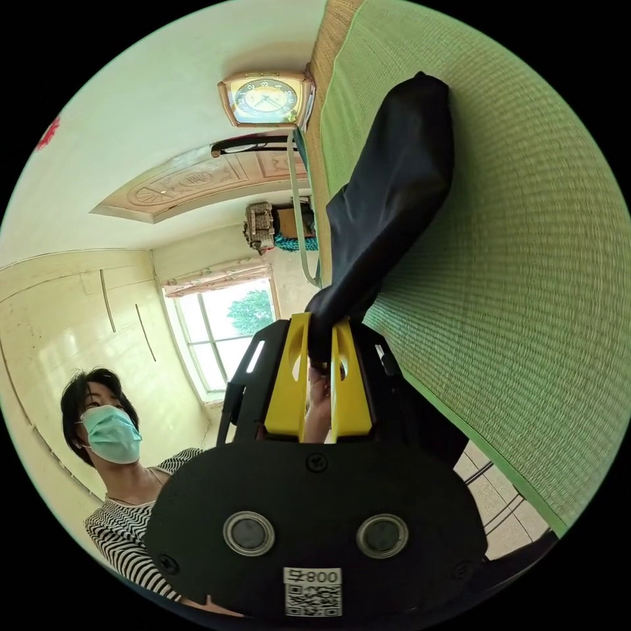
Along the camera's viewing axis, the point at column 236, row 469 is 1.6 inches out.
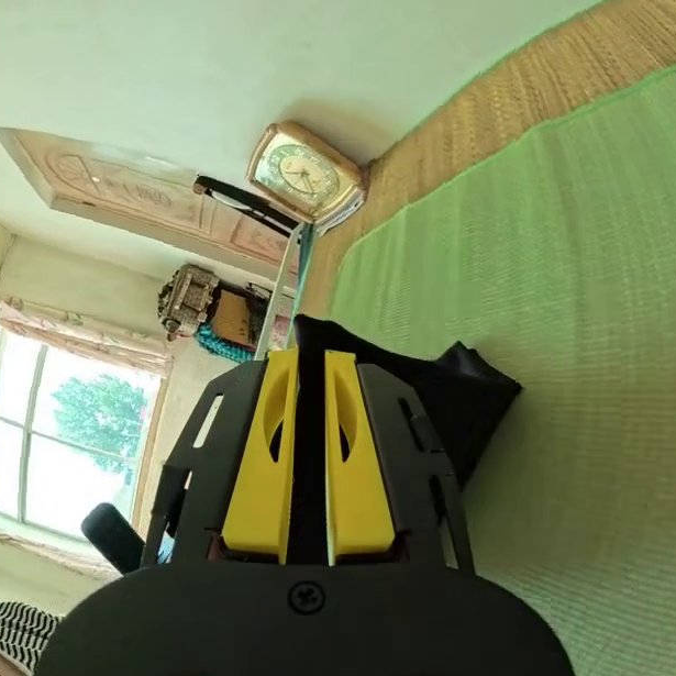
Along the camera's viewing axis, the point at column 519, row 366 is 14.7 inches out.
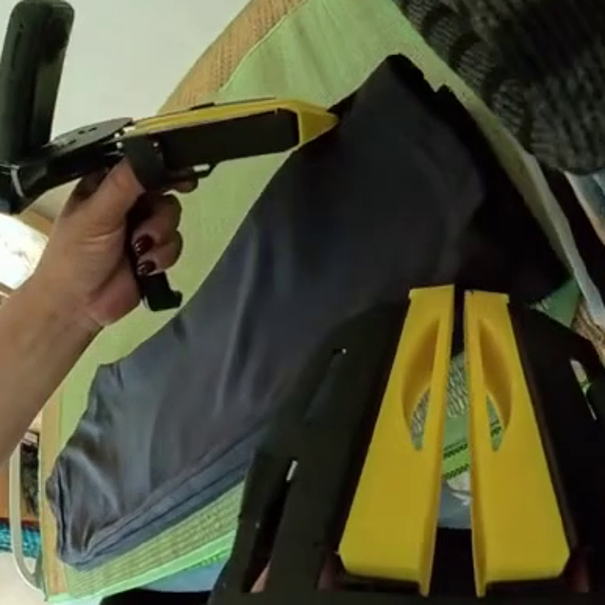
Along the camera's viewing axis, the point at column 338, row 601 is 2.0 inches out.
